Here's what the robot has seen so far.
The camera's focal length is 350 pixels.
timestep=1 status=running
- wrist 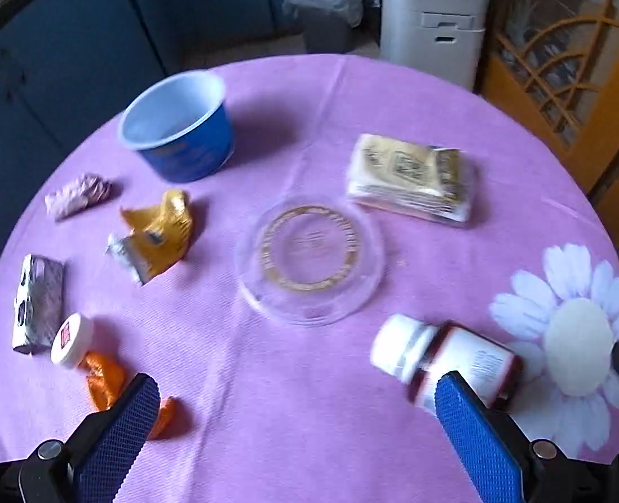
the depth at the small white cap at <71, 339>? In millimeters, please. about 175 mm
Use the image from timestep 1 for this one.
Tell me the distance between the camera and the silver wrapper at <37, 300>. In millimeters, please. about 200 mm
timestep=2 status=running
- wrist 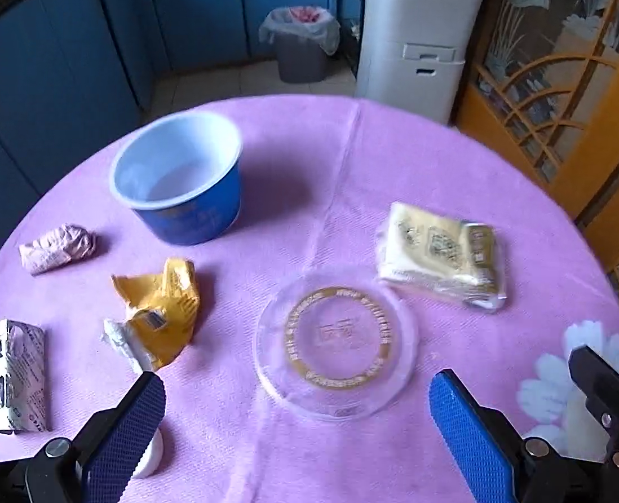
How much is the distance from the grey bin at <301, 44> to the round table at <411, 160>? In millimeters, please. about 1187 mm
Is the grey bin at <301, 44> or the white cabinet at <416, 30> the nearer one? the white cabinet
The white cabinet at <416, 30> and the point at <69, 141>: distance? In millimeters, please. about 981 mm
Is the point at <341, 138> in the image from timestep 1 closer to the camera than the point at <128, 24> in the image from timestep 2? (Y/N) Y
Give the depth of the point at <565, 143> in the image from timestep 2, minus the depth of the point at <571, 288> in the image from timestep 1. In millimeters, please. 501 mm
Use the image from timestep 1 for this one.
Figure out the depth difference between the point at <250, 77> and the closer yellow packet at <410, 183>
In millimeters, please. about 101 mm
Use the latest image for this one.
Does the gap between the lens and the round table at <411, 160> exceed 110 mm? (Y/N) Y
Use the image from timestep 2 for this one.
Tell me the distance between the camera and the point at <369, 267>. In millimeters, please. about 207 mm
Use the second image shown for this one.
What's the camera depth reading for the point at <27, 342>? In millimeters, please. about 166 mm
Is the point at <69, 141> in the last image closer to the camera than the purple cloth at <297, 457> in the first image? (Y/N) N
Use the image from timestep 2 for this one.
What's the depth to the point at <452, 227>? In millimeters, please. about 205 mm
